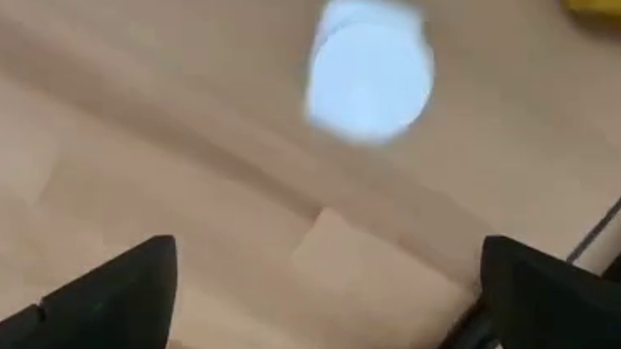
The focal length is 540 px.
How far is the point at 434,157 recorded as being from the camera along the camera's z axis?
0.270m

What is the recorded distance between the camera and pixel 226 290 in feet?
1.125

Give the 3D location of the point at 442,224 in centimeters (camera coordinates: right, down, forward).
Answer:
(8.0, 3.0, 33.1)

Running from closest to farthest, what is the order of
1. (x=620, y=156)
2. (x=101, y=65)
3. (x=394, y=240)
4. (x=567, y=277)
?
(x=567, y=277), (x=620, y=156), (x=101, y=65), (x=394, y=240)

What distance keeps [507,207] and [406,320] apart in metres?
0.113

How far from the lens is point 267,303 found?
0.346 m

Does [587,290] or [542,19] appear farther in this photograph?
[542,19]

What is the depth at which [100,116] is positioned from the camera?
0.998ft

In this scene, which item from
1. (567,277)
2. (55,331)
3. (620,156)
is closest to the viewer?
(55,331)

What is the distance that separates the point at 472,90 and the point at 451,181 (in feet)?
0.154

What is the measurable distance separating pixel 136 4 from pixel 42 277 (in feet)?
0.608

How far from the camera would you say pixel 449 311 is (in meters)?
0.351

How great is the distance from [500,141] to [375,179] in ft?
0.260

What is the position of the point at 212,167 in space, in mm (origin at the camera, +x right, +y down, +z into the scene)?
(-58, -4, 316)

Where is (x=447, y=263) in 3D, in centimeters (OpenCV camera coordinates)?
(8.5, 5.6, 34.0)

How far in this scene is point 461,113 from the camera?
26.3 cm

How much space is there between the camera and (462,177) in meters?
0.274

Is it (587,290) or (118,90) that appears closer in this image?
(587,290)

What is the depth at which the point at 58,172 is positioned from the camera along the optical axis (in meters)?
0.315

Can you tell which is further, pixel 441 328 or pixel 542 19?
pixel 441 328

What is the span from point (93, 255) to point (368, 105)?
235 millimetres

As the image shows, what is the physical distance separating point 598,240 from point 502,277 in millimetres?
270

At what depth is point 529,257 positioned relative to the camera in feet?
0.312
